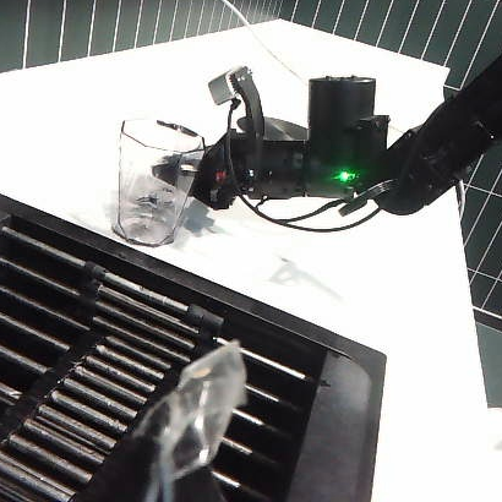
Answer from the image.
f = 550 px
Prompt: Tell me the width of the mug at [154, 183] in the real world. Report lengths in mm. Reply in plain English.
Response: Probably around 64 millimeters.

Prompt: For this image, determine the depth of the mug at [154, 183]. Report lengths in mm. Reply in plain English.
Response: Looks like 486 millimeters.

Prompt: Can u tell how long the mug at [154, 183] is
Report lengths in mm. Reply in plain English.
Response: I'd guess 116 millimeters.

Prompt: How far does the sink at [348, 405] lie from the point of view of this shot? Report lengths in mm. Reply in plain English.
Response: Somewhere near 387 millimeters.

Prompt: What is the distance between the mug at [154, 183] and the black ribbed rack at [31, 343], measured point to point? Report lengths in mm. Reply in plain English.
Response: I get 172 millimeters.

